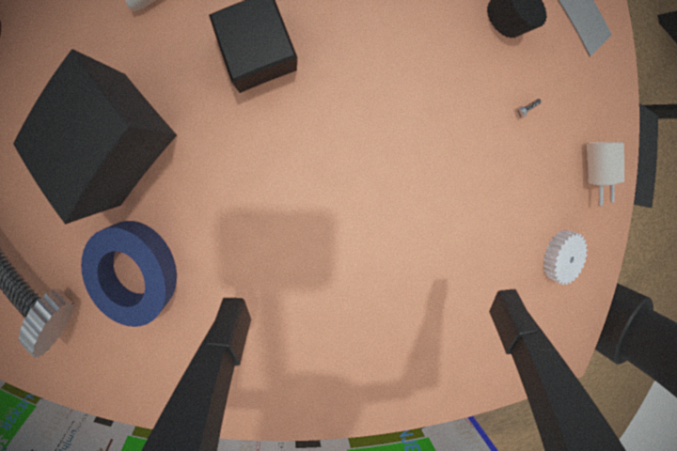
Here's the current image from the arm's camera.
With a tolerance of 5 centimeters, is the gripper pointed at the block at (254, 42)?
no
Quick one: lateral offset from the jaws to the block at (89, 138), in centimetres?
left: 11.0 centimeters
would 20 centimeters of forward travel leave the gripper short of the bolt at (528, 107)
no
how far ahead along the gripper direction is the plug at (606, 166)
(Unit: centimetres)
about 8.0 centimeters
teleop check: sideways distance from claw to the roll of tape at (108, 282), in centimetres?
left: 14.9 centimeters
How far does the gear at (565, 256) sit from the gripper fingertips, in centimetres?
about 16.2 centimeters
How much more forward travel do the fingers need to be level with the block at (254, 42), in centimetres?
about 5.8 centimeters
